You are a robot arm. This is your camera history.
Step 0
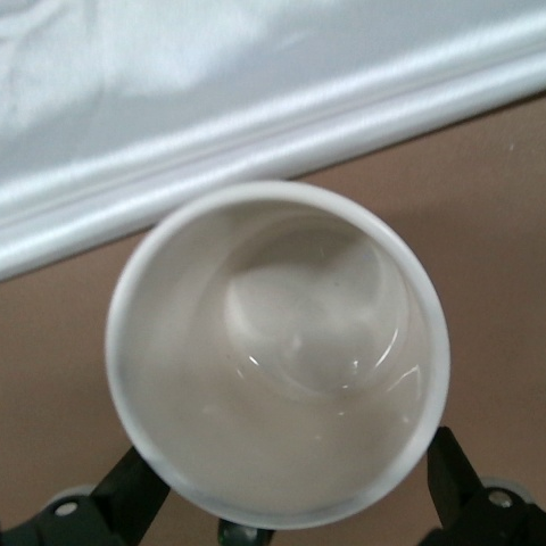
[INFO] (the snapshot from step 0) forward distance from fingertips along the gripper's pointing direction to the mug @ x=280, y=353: 27 millimetres.
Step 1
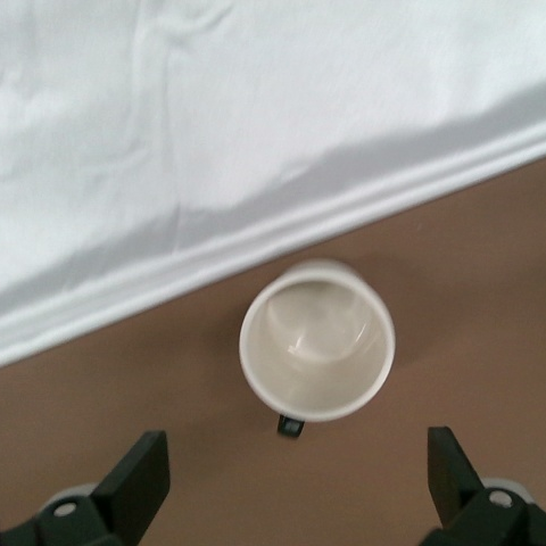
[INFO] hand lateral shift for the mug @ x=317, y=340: 4 millimetres to the right.
